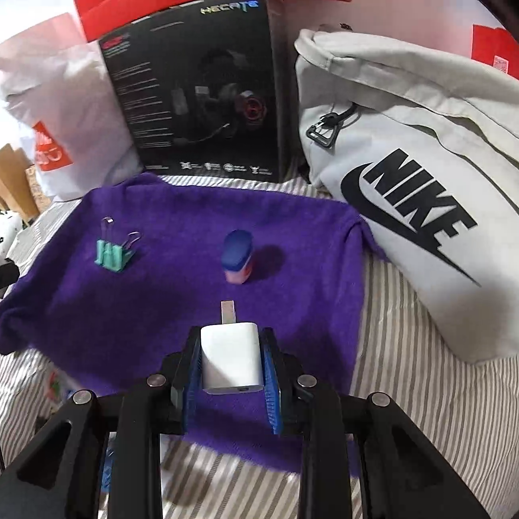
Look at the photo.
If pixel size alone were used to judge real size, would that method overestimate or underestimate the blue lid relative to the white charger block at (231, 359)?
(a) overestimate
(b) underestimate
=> b
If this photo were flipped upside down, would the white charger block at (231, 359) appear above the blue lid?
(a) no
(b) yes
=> b
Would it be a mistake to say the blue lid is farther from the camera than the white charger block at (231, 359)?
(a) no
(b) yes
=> a
